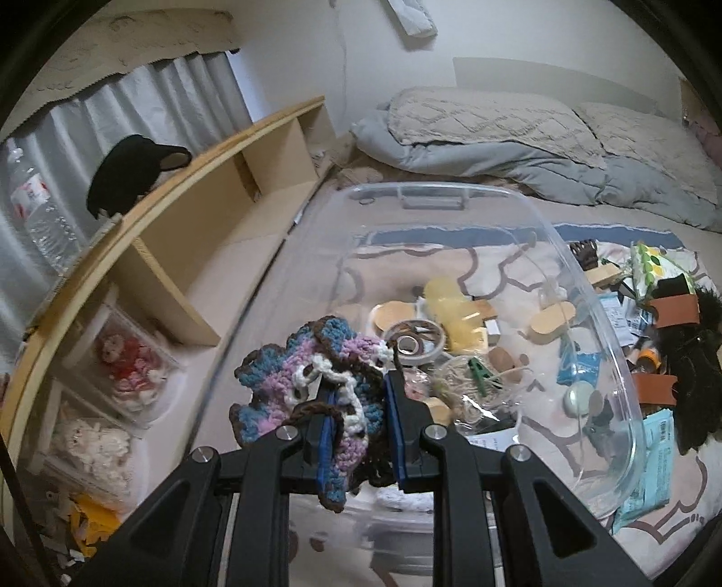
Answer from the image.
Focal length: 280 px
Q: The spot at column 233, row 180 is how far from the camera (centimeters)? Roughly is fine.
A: about 81 centimeters
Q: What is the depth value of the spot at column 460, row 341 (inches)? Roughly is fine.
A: about 14 inches
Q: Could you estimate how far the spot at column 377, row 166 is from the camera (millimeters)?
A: about 706 millimeters
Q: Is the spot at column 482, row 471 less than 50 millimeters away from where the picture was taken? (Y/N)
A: N
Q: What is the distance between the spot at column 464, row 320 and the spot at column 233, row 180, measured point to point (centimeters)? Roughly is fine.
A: about 86 centimeters
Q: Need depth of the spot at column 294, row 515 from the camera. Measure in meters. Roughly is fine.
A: about 0.25 meters
